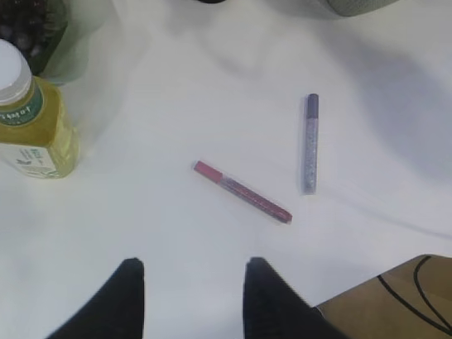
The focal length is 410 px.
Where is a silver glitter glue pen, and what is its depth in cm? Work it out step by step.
Pixel: (313, 103)
Opposite edges: (309, 194), (312, 93)
Size in the image = sqrt((312 - 309)^2 + (194 - 93)^2) = 101 px
True size: about 12.9 cm
Depth = focal length * true size / size in the image = 410 * 12.9 / 101 = 52.4 cm
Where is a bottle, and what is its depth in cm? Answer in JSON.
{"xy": [26, 124], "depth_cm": 31.6}
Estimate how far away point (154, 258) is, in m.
0.454
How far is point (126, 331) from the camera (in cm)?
9.2
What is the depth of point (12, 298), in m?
0.423
